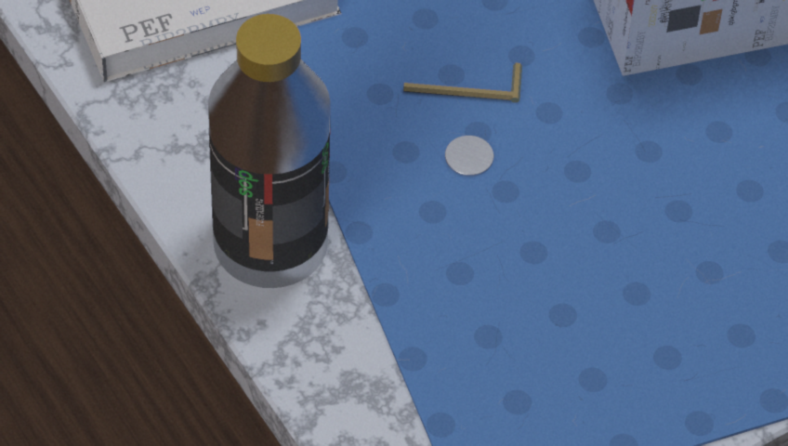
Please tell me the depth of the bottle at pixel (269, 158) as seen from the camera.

1.37 m.

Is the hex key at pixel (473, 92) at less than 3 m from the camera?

Yes.

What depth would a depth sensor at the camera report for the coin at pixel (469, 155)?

1.50 m.

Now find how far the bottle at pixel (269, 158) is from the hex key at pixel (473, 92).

0.19 m.

